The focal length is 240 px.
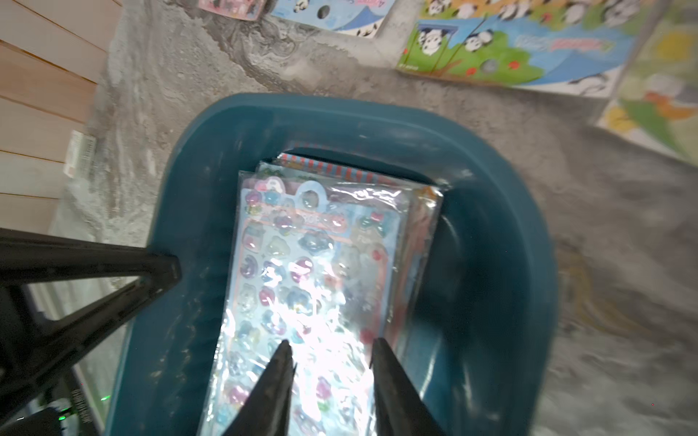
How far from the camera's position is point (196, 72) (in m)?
0.24

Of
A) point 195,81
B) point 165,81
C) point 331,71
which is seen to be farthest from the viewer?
point 165,81

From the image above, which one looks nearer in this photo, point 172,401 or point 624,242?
point 624,242

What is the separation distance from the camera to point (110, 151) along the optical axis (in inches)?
12.01

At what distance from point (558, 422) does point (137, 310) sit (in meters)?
0.20

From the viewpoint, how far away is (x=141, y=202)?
263mm

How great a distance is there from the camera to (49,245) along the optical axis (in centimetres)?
10.3

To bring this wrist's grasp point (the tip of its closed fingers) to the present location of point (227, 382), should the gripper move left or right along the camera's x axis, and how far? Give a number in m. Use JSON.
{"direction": "left", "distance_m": 0.065}

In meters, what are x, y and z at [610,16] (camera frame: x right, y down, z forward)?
(0.117, -0.079, 0.104)

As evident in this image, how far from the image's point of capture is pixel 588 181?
0.10m

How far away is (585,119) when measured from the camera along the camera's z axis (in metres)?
0.11

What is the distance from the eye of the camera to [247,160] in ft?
0.47

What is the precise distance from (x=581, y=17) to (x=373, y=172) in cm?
11.1

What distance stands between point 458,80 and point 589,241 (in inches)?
3.64

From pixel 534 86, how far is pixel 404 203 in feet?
0.26

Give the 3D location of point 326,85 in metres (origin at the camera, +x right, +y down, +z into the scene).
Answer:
(-0.007, -0.084, 0.169)

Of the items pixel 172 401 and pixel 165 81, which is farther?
pixel 165 81

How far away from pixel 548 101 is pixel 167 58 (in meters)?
0.34

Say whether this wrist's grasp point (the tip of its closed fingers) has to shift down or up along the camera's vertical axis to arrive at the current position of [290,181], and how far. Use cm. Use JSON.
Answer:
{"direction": "up", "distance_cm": 6.8}

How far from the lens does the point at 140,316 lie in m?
0.13

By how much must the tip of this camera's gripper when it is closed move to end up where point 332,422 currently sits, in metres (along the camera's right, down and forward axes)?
(-0.003, 0.046, 0.027)

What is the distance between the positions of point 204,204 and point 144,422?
0.413 ft

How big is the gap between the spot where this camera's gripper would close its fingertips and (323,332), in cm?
3.4

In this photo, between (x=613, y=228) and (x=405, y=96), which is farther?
(x=405, y=96)

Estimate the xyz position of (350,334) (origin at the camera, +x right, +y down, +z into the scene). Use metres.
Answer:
(0.007, 0.056, 0.123)

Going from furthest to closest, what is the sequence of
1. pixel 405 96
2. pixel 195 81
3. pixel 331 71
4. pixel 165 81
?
pixel 165 81 > pixel 195 81 > pixel 331 71 > pixel 405 96

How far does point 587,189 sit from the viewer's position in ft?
0.34
